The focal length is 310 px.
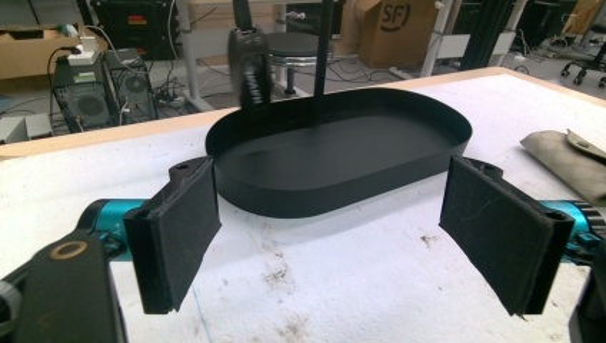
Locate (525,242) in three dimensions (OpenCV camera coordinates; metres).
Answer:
(0.052, 0.017, 0.071)

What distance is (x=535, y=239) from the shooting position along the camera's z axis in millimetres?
68

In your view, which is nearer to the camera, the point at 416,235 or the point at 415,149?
the point at 416,235

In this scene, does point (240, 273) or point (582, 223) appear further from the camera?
point (240, 273)

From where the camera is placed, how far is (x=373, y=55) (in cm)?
262.9

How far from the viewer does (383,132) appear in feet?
1.255

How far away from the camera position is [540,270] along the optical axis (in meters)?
0.068

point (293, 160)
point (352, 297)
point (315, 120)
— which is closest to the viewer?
point (352, 297)

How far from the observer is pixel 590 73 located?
3.009 meters

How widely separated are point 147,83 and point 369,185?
1.498m

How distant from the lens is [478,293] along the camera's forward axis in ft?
0.677

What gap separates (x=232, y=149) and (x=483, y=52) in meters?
1.391

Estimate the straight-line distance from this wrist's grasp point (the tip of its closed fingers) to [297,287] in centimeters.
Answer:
11.4

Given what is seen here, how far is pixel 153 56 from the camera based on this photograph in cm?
243.9

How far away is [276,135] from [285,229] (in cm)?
14.3

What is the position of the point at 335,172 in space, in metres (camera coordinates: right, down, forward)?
(0.033, 0.002, 0.307)

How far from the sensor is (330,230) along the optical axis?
244 mm

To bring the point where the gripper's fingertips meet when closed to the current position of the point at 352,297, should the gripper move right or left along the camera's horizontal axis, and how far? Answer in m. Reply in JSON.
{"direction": "right", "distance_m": 0.022}

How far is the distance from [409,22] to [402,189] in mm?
2656

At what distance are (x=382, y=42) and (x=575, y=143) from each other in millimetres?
2511

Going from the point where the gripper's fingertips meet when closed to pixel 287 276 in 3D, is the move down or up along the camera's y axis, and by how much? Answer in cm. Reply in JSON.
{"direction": "down", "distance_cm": 6.5}

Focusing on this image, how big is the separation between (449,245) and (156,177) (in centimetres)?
25.9

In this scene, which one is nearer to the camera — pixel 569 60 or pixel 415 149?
pixel 415 149

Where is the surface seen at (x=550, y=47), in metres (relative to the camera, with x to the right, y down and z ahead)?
(2.910, -1.434, 3.583)

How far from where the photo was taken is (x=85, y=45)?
1369 mm

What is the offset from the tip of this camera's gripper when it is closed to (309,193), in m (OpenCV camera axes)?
(-0.005, 0.011, 0.126)

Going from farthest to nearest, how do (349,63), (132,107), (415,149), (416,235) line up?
(349,63) → (132,107) → (415,149) → (416,235)
